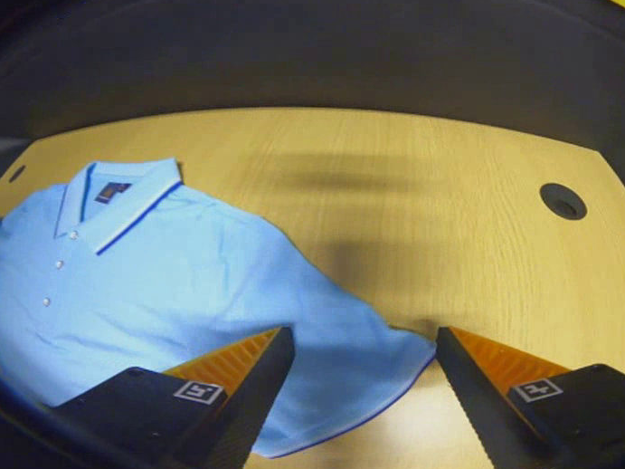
The picture puts the spot at (x=602, y=189) at a depth of 227 mm.
Measured from the camera, the spot at (x=382, y=106) is 315 mm away.
The distance from the camera to the spot at (x=374, y=213) is 231 mm.
Of the spot at (x=379, y=171) and the spot at (x=423, y=256), the lower depth value goes to the spot at (x=423, y=256).
